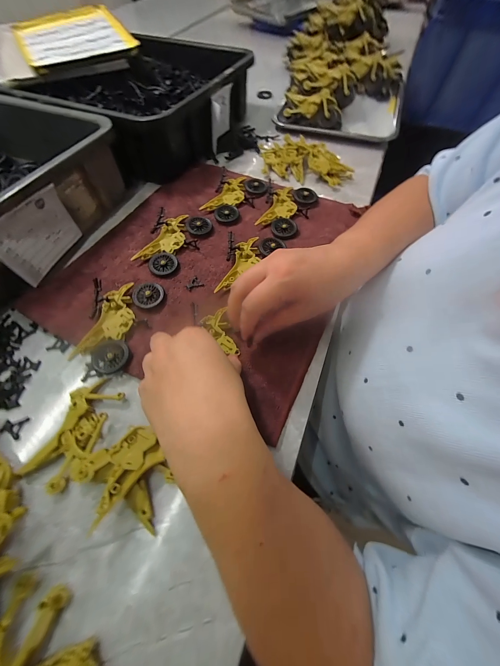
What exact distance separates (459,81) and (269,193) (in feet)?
2.445

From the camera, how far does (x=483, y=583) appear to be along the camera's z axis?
0.131 metres

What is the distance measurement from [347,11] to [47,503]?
115.2 centimetres

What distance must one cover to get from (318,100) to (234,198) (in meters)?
0.321

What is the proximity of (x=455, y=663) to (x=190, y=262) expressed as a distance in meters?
0.386

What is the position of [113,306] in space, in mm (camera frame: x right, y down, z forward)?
(-160, -31, 293)

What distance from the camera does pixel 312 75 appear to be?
52.1 cm

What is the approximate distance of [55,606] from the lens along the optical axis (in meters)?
0.173

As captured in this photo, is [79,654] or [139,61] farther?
[139,61]

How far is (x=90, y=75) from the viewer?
48.5 centimetres

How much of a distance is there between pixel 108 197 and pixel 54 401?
1.015ft

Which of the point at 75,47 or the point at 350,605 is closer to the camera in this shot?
the point at 350,605

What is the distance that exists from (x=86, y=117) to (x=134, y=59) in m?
0.299

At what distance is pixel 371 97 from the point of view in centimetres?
61.8

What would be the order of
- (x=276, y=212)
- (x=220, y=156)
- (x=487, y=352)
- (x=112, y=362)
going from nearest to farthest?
(x=487, y=352) → (x=112, y=362) → (x=276, y=212) → (x=220, y=156)

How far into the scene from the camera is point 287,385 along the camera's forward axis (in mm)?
254

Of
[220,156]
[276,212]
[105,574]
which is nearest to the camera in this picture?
[105,574]

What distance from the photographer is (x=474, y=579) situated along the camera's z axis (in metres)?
0.134

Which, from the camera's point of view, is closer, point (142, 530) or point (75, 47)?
point (142, 530)

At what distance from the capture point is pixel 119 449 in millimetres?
212

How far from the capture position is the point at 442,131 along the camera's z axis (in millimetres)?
754

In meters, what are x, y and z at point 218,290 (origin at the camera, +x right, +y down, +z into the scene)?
(-0.039, -0.053, 0.307)

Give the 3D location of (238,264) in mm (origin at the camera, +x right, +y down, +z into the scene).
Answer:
(-15, -91, 330)
